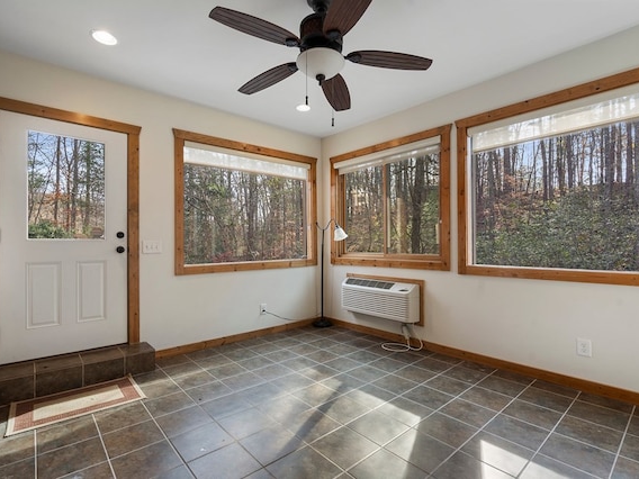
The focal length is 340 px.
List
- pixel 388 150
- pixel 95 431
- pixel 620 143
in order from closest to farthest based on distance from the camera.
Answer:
pixel 95 431
pixel 620 143
pixel 388 150

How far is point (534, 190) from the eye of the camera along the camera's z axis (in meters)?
3.01

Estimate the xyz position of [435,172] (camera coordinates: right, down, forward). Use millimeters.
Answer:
(1279, -736, 3708)

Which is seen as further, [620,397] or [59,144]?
[59,144]

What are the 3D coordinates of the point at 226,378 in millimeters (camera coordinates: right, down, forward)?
(-794, 1188, 2898)

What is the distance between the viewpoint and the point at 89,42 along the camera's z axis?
2556mm

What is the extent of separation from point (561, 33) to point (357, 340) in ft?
11.1

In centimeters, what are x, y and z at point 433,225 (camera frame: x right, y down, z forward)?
(126, -16, 374)

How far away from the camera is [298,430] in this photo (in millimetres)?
2096

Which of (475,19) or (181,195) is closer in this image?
(475,19)

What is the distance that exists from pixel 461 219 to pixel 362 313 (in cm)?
164

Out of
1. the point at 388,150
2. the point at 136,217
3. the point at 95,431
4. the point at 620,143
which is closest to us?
the point at 95,431

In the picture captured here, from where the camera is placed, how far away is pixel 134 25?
2357 mm

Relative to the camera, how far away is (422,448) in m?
1.90

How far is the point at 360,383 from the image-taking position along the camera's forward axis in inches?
109

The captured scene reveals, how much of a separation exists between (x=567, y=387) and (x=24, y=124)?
486 cm

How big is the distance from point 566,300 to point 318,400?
6.94ft

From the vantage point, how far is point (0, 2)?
2.14 m

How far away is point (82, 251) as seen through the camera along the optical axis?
3.01m

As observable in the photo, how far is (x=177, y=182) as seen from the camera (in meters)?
3.57

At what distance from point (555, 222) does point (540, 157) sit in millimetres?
582

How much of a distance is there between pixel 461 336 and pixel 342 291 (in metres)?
1.54

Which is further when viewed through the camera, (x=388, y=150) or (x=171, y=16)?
(x=388, y=150)
